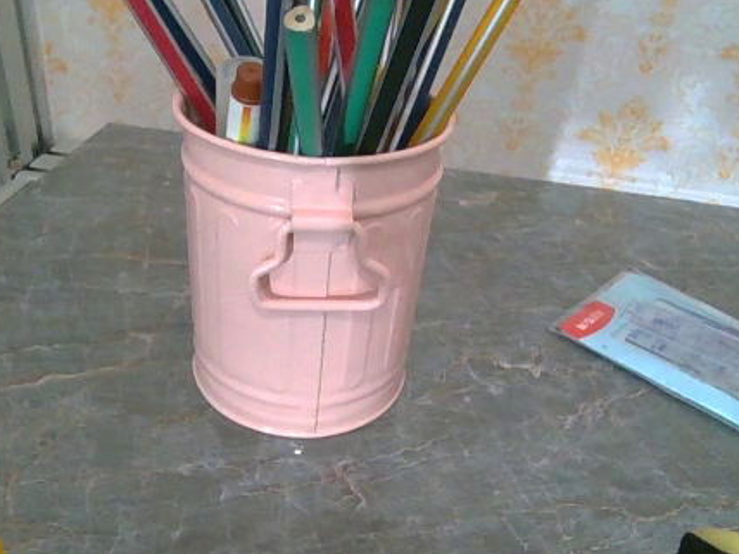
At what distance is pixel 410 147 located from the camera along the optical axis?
21.3 cm

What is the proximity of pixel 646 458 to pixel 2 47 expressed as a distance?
1.506 ft

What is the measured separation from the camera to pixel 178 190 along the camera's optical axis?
1.392ft

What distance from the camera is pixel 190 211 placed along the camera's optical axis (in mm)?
233

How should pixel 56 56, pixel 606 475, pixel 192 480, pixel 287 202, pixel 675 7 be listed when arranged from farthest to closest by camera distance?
pixel 56 56 → pixel 675 7 → pixel 606 475 → pixel 192 480 → pixel 287 202

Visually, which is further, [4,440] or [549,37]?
[549,37]

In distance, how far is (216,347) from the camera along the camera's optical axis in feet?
0.814

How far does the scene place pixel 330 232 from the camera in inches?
8.09

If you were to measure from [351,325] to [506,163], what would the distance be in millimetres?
294

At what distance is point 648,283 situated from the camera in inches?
14.78

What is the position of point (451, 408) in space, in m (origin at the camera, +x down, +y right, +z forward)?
(0.055, 0.034, 0.283)

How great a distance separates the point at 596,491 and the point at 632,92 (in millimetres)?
300

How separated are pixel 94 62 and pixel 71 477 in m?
0.354

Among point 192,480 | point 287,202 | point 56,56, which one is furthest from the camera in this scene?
point 56,56

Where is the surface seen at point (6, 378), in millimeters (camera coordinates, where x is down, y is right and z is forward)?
(42, -149, 267)

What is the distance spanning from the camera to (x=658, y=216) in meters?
0.464

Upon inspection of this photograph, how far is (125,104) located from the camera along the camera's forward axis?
0.501 m

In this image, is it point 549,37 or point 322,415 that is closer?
point 322,415

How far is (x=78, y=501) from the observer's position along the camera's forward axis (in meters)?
0.221

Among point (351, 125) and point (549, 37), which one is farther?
point (549, 37)

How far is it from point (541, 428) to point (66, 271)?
0.787 ft

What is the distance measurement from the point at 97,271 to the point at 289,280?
0.167 m

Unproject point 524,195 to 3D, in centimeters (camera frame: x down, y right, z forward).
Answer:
(-5.4, 10.4, 47.0)
